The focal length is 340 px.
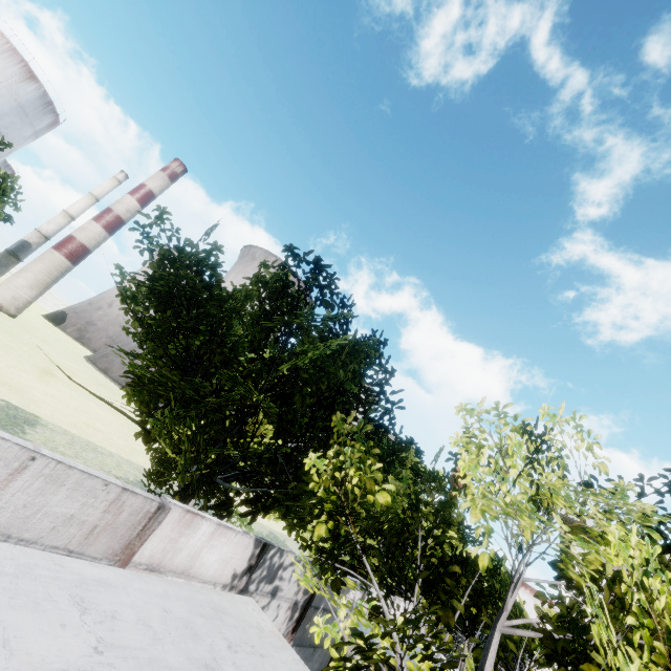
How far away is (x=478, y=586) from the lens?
6910mm

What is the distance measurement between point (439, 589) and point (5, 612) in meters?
4.59

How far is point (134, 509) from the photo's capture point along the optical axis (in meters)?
4.80

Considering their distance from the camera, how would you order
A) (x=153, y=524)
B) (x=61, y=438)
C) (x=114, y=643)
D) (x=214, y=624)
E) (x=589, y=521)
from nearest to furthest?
1. (x=114, y=643)
2. (x=214, y=624)
3. (x=153, y=524)
4. (x=589, y=521)
5. (x=61, y=438)

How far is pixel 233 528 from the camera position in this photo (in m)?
6.38

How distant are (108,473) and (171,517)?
15764mm

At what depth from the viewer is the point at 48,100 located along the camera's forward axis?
6488 centimetres

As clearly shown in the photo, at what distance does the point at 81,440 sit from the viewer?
19391 millimetres

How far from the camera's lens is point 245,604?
14.6ft

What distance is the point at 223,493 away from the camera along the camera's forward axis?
8.66 metres

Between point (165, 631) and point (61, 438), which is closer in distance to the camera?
point (165, 631)

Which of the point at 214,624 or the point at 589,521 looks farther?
the point at 589,521

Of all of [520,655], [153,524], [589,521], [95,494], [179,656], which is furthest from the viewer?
[589,521]

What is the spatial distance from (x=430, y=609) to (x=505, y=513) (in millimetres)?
1548

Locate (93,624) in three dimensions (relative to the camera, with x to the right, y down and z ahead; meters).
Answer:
(-1.79, 2.14, 2.48)

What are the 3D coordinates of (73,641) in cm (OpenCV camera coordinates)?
(-175, 204, 224)

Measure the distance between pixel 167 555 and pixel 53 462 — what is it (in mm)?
2615

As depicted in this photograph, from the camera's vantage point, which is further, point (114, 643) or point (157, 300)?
point (157, 300)

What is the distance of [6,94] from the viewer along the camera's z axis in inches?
2333

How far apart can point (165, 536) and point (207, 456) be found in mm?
2818

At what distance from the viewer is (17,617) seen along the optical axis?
2135mm

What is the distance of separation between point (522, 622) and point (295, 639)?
6.16m

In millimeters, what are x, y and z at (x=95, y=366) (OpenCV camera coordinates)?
(-45410, 5863, 63594)
